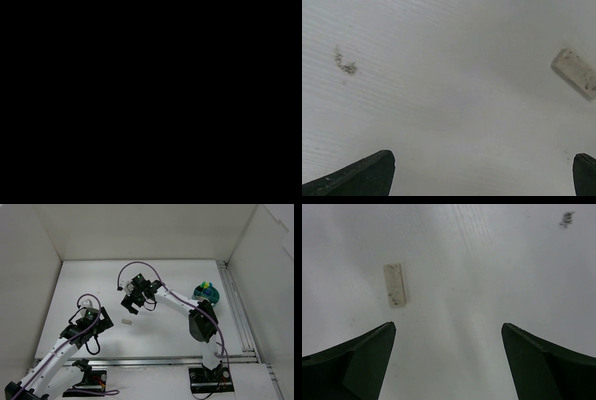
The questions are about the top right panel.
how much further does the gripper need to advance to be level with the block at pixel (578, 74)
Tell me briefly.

Around 4.9 in to go.

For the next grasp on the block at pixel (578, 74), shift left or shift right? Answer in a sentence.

The answer is right.

